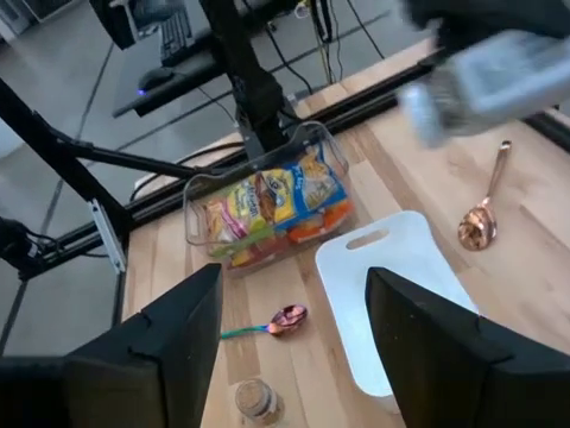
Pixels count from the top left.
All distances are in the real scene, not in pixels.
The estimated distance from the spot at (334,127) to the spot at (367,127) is 6.3 cm.
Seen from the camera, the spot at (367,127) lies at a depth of 74.5 cm.
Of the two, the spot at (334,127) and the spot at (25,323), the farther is the spot at (25,323).
